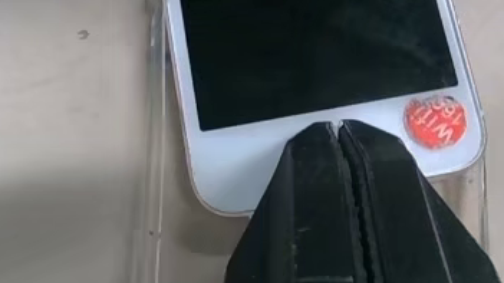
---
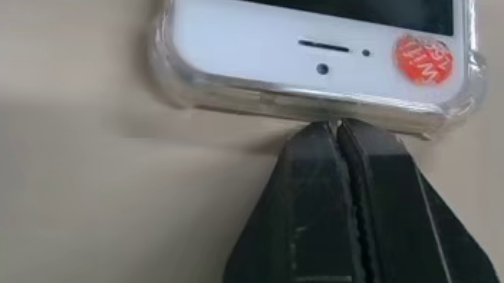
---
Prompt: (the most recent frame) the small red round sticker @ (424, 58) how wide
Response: Roughly 1.2 centimetres.

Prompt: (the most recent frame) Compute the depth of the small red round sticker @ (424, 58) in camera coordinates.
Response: It's roughly 10.6 centimetres from the lens.

